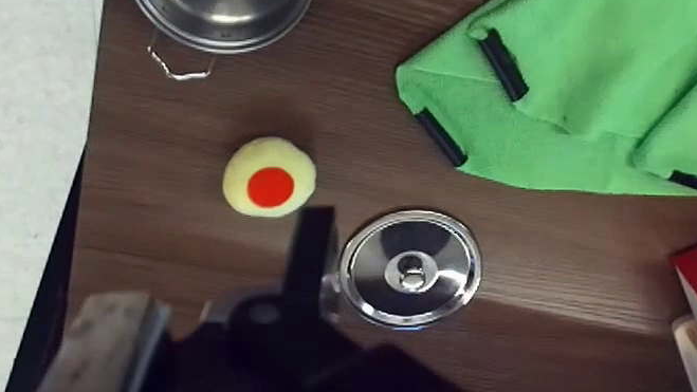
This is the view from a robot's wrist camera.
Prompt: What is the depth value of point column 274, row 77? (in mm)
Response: Roughly 465 millimetres.

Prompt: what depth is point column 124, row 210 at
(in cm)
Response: Roughly 51.1 centimetres.

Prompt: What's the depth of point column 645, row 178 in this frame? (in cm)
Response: Roughly 50.0 centimetres.

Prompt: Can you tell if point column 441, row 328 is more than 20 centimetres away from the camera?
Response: Yes.

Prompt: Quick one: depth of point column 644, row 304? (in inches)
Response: Roughly 21.8 inches.

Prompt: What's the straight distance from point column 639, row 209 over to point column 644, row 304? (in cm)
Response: Roughly 8.3 centimetres.

